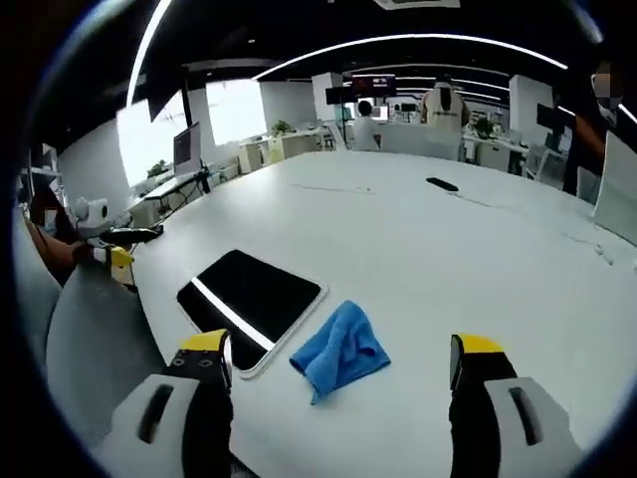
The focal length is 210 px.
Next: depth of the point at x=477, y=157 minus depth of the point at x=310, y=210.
151.8cm farther.
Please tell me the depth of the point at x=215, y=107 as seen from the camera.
The camera is 357.5cm from the point at x=215, y=107.
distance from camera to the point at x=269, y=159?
It's about 403.2cm away.
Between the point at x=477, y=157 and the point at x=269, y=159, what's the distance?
I get 379.1cm.
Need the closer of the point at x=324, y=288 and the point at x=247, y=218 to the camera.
The point at x=324, y=288 is the nearer one.
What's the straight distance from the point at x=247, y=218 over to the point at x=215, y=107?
~497.2cm
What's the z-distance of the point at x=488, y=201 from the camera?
Estimated at 46.4cm.
